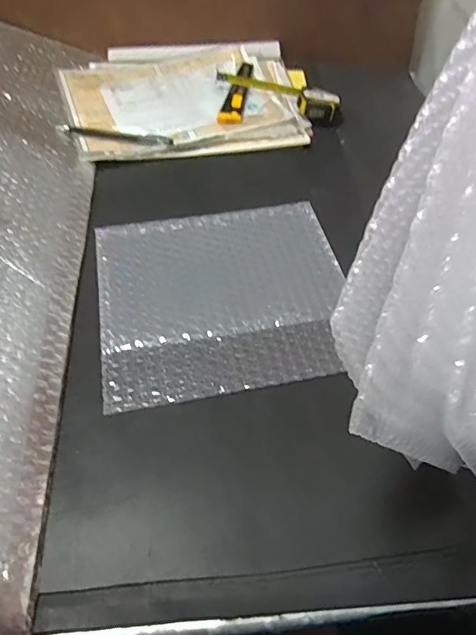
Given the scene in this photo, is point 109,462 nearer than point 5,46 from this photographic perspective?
Yes

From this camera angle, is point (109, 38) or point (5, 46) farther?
point (109, 38)

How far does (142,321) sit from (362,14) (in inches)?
25.38

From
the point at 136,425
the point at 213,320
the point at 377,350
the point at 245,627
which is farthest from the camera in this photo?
the point at 213,320

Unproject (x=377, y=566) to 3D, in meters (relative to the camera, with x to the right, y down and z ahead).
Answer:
(0.099, 0.178, 0.348)

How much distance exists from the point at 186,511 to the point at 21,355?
0.197 meters

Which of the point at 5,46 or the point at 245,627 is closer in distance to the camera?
the point at 245,627

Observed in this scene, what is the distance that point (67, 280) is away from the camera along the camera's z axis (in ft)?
1.632

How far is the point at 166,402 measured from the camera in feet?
1.373

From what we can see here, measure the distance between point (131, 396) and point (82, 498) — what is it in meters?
0.090

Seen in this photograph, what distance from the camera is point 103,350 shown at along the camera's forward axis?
45.0 cm

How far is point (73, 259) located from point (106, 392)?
0.564 feet

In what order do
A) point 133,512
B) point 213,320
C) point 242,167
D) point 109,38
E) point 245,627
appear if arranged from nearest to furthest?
point 245,627 < point 133,512 < point 213,320 < point 242,167 < point 109,38

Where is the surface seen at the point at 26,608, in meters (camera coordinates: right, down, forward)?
(-0.139, 0.192, 0.321)

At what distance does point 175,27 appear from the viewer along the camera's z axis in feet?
2.642

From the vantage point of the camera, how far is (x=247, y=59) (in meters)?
0.788

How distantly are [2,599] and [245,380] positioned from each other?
0.235 metres

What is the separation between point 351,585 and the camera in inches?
13.47

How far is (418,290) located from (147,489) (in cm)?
26.6

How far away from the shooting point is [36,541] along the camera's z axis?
0.345 metres

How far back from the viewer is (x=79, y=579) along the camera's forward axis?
33.7 centimetres

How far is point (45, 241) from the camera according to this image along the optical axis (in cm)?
51.9

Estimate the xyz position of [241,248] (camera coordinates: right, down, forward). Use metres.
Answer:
(0.004, -0.076, 0.536)
